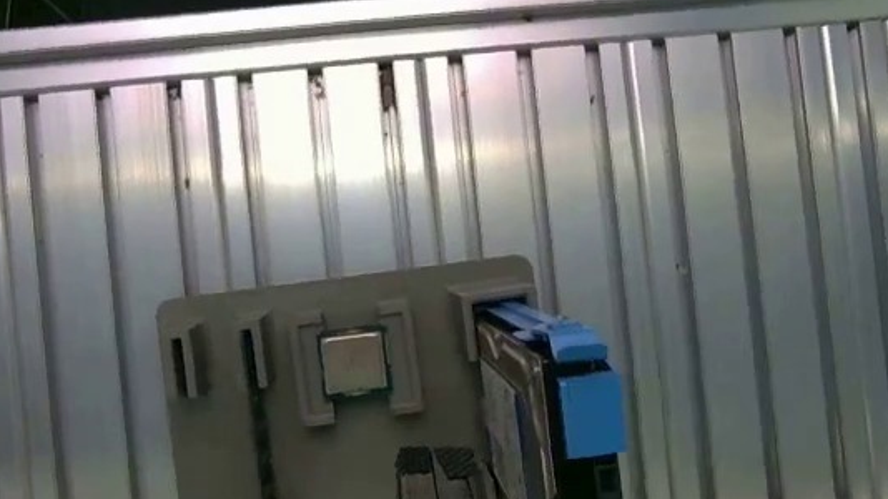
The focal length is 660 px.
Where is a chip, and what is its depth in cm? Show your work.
Location: (353, 365)
Edge pixels: (350, 330), (357, 394)
Apparent span = sqrt((357 - 350)^2 + (394 - 330)^2) = 64 px
Real span ≈ 3.4 cm
Depth = focal length * real span / apparent span = 660 * 3.4 / 64 = 35.1 cm
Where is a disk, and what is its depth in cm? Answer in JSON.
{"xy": [552, 396], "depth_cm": 21.5}
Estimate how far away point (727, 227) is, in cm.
38.0
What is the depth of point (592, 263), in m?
0.376
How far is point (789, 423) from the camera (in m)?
0.377
